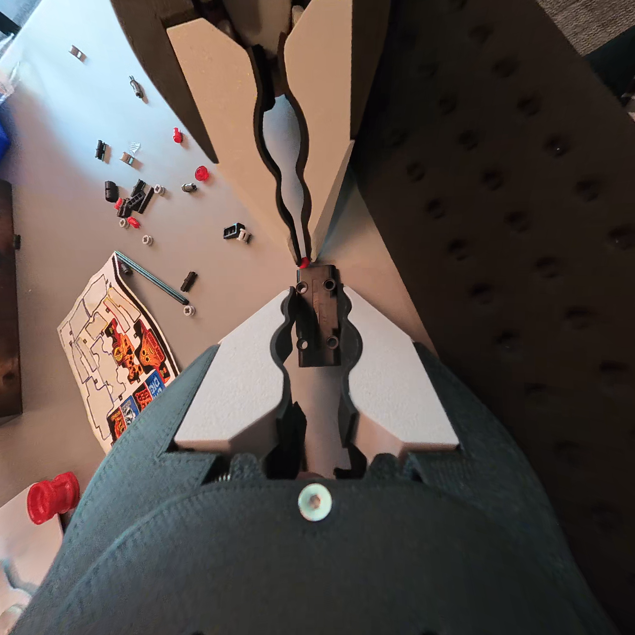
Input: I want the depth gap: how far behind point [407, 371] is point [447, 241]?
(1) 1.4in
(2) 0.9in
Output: (1) 1.4in
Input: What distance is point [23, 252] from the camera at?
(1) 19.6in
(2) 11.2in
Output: (2) 11.2in
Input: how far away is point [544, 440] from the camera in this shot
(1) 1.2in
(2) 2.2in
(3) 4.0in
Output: (3) 4.0in
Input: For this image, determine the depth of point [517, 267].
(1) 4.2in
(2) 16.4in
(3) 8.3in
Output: (1) 4.2in
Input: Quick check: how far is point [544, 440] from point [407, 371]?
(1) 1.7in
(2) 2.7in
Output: (2) 2.7in
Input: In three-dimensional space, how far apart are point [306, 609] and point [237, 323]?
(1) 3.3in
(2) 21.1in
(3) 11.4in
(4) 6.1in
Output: (4) 6.1in
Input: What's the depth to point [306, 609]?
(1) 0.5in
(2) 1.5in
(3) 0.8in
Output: (2) 1.5in
